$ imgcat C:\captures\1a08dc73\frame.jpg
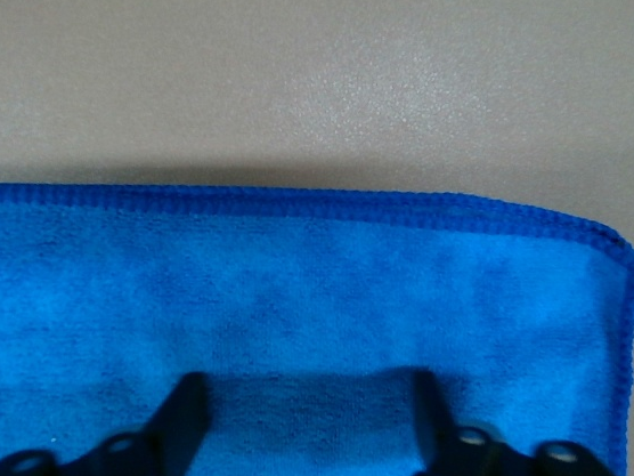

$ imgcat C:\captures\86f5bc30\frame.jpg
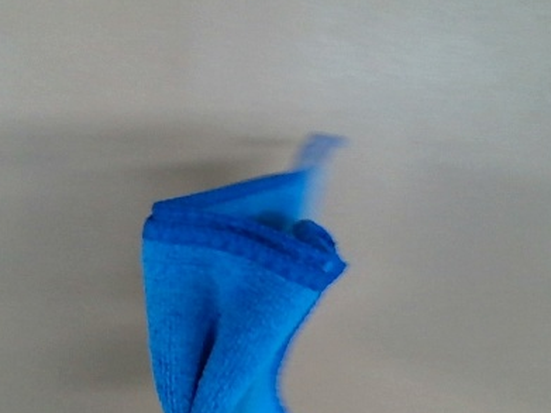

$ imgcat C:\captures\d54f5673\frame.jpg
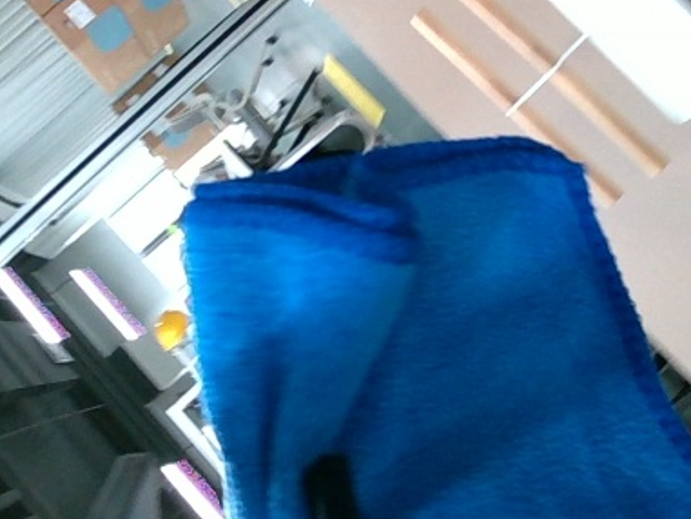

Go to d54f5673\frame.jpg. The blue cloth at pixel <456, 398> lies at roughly 17 centimetres from the camera.
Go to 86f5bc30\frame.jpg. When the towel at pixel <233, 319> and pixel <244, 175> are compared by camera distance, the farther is pixel <244, 175>.
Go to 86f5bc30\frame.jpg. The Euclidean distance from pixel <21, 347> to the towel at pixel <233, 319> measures 33 centimetres.
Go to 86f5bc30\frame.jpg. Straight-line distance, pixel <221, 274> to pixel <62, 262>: 29 centimetres.
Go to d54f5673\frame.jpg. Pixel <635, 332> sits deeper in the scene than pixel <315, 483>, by 4 centimetres.
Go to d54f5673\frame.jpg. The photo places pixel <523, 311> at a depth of 18 centimetres.
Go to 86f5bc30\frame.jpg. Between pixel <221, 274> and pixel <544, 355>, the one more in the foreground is pixel <221, 274>.
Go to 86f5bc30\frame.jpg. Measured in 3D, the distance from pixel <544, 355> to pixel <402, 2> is 26 centimetres.
